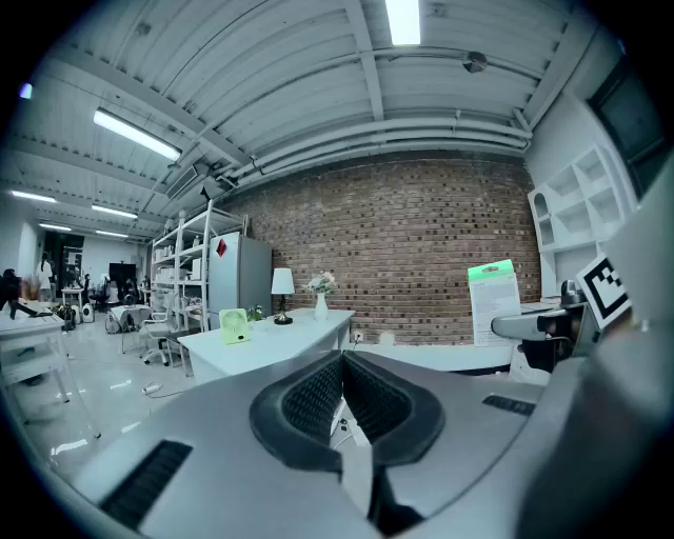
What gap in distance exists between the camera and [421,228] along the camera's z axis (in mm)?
1495

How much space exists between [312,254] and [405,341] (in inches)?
55.34

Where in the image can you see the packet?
(494, 304)

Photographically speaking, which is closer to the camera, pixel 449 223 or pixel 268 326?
pixel 268 326

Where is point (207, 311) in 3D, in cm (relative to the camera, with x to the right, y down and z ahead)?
(-156.9, 48.5, 156.0)

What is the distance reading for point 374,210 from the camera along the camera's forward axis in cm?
164.4

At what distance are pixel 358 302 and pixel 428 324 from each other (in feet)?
2.461

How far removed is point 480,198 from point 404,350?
182.0 centimetres

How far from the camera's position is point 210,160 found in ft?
5.953

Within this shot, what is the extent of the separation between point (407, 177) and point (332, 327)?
1714mm

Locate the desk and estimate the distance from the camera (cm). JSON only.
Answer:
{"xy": [264, 346], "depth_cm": 64.8}

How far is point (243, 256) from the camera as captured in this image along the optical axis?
1.490 m

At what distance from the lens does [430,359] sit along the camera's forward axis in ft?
4.510

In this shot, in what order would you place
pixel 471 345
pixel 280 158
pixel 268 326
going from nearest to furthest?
1. pixel 268 326
2. pixel 471 345
3. pixel 280 158

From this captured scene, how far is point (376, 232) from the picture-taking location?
5.350ft

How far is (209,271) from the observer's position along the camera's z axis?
1.535 metres

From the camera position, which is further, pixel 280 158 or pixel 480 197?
pixel 280 158

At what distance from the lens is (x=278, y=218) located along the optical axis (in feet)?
6.603

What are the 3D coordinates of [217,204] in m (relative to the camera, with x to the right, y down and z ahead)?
(-2.340, -1.268, 2.498)
